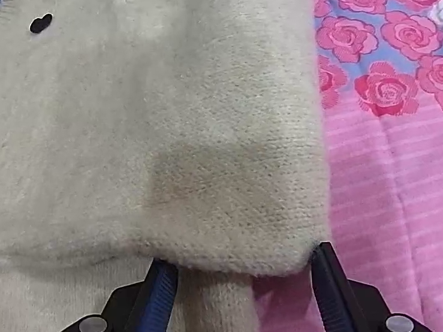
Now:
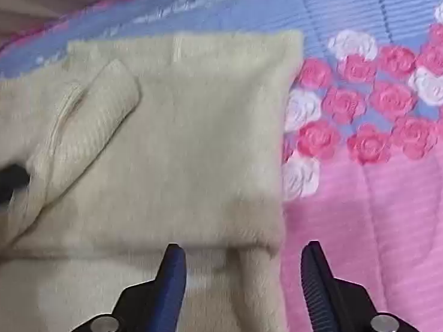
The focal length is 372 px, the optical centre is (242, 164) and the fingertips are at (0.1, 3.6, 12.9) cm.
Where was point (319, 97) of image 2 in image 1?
[311, 27]
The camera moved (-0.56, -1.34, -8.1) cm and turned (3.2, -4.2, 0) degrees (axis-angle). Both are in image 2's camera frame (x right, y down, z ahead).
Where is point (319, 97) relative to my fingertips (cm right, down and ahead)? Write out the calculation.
Same point in image 1: (311, 27)
Lens distortion: too large to triangulate
Depth ≈ 27.1 cm
Right of the camera ≈ 5.8 cm
Down from the camera ≈ -5.0 cm
From the fingertips = (right, down, depth) − fingertips = (5.8, -5.0, 27.1) − (0.1, 3.6, 12.9) = (5.7, -8.6, 14.2) cm
Between the fingers? no
